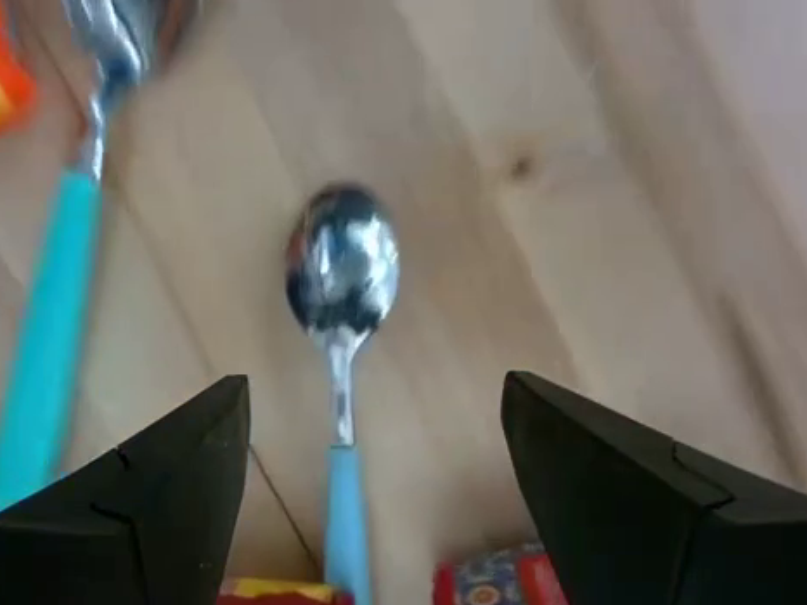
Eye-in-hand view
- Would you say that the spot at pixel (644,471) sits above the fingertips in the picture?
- No
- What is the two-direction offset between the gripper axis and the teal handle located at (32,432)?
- 10.2 cm left, then 3.9 cm down
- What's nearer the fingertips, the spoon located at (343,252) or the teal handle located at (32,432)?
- The spoon
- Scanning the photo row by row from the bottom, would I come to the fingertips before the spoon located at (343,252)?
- Yes
